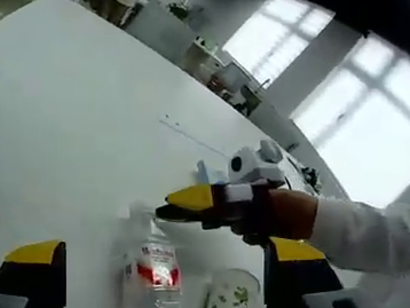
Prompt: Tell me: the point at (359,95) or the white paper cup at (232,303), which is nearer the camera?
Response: That would be the white paper cup at (232,303).

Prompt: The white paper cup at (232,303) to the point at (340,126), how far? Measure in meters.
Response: I get 2.872 meters.

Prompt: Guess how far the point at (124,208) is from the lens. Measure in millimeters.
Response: Approximately 303 millimeters.

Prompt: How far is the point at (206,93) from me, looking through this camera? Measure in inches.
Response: Roughly 45.6 inches from the viewpoint.

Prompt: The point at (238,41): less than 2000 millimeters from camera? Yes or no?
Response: No.

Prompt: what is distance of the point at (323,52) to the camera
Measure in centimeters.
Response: I'd say 294.9 centimeters.

